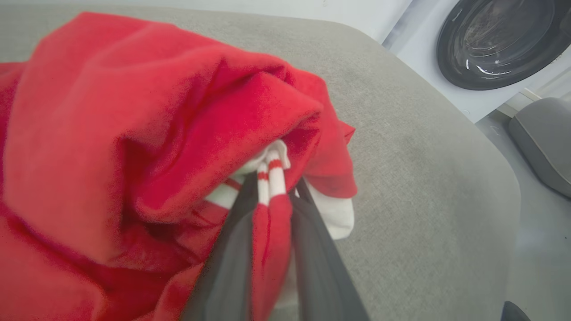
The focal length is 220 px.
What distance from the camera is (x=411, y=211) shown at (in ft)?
0.602

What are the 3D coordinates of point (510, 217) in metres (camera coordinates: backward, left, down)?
(-0.250, -0.274, 0.079)

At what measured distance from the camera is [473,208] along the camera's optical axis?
0.227 m

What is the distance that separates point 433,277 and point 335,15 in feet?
2.532

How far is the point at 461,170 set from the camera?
25.8 cm

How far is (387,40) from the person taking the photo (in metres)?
0.938

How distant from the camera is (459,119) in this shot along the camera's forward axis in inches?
13.92

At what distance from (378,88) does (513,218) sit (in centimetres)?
23.4

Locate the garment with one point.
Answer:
(111, 133)

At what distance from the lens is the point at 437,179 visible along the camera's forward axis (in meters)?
0.225

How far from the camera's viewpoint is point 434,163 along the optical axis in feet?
0.787

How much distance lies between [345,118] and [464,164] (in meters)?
0.180

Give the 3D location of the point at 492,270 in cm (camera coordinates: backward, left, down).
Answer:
(-19.3, -19.6, 11.2)

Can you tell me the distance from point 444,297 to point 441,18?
3.211ft

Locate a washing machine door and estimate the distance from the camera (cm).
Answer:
(499, 40), 74.3 cm

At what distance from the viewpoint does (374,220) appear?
162 millimetres

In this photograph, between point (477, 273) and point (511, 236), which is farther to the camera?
point (511, 236)

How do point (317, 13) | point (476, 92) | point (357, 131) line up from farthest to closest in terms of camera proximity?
point (476, 92)
point (317, 13)
point (357, 131)

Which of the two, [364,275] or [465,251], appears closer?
[364,275]
